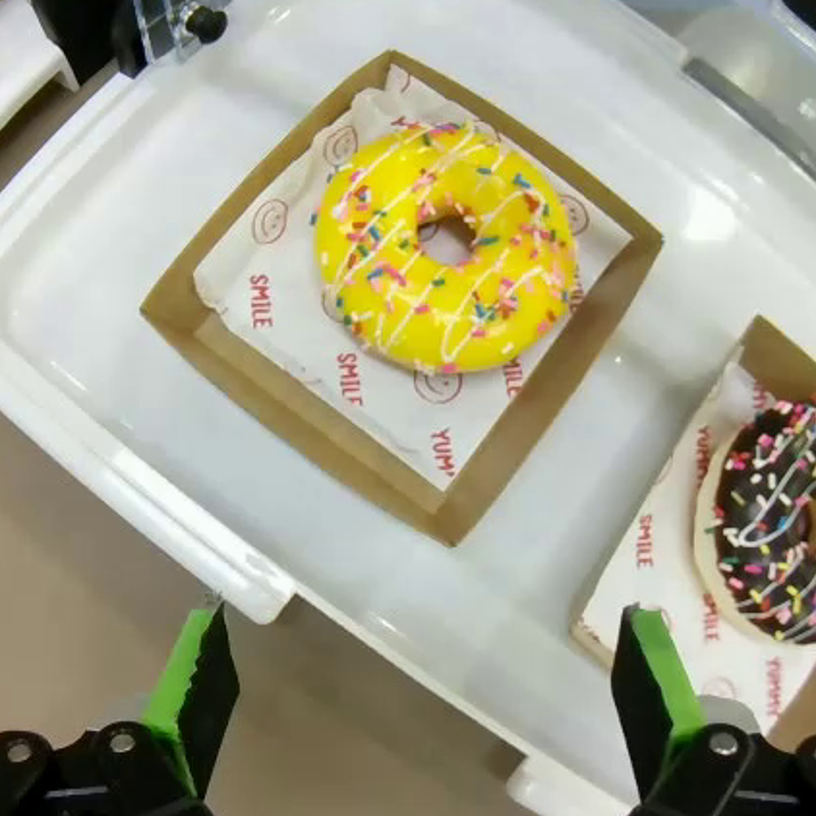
If the image were flipped horizontally, which would be further left, the yellow donut at pixel (432, 316) or the chocolate donut at pixel (793, 538)?
1) the yellow donut
2) the chocolate donut
2
If only the left half of the picture were kept, would the chocolate donut at pixel (793, 538) be cropped out?
1) no
2) yes
2
